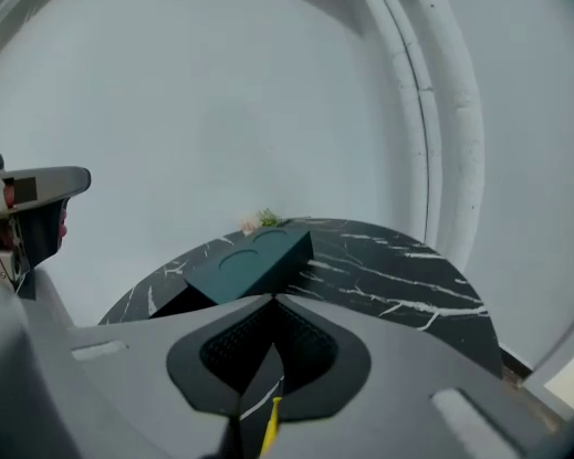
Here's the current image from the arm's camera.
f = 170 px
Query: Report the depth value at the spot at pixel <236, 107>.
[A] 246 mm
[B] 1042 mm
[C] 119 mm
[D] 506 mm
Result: D
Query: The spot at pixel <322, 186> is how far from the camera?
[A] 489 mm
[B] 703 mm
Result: B
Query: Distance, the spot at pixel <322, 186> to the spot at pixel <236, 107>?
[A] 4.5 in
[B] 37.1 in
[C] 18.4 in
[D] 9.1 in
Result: C
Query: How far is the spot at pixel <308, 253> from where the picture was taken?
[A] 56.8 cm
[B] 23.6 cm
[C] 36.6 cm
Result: C
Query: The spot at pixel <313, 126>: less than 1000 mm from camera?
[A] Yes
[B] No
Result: A
